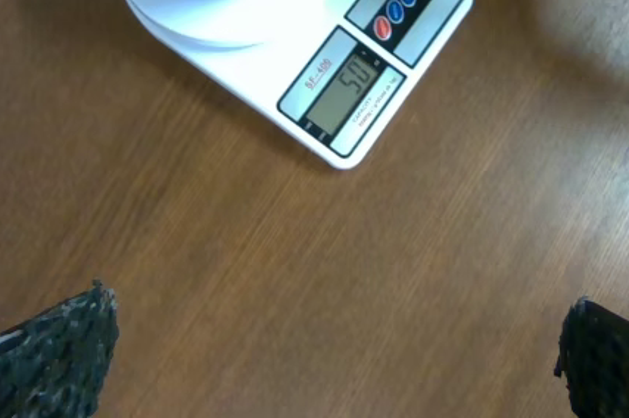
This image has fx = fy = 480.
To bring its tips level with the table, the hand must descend 20.9 cm.
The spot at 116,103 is 0.0 cm above the table.
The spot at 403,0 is 2.0 cm above the table.
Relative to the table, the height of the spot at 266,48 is 2.5 cm.
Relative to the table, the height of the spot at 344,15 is 2.3 cm.
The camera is 30.8 cm above the table.
